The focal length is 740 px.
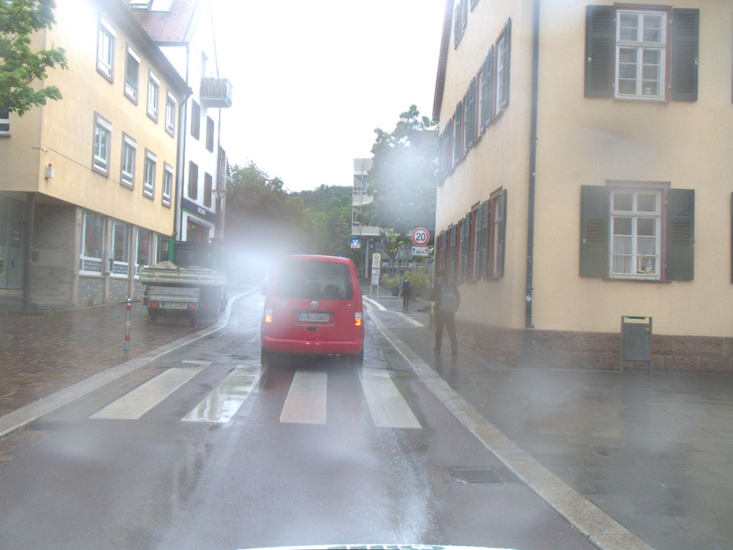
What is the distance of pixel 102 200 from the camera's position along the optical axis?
1029 inches

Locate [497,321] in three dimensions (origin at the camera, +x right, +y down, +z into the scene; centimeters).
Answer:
(252, 87, 1436)

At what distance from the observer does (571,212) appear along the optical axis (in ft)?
43.1

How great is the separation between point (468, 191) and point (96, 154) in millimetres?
15593

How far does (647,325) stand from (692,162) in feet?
10.3

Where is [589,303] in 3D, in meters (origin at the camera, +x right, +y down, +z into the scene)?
(3.91, 0.48, 13.09)

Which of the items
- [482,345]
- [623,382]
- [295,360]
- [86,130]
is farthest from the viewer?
[86,130]

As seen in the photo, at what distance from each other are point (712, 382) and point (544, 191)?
14.0 ft

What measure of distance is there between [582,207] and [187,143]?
92.9ft

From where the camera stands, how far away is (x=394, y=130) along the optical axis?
3032 cm

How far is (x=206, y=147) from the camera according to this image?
42022 mm

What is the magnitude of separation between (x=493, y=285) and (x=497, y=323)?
949 millimetres

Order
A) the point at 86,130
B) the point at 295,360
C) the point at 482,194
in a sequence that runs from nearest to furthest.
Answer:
the point at 295,360
the point at 482,194
the point at 86,130

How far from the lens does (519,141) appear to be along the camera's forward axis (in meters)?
13.1

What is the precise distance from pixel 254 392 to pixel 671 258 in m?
7.93

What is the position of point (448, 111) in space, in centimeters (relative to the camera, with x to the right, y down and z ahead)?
(255, -485, 2302)

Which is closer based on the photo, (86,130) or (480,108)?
(480,108)

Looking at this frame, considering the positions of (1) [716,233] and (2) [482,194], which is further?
(2) [482,194]

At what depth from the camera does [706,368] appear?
1298cm

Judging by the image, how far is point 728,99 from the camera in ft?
43.6

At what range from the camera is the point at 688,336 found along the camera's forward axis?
13.0 m

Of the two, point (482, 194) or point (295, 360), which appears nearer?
point (295, 360)

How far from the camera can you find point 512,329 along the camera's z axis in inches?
512
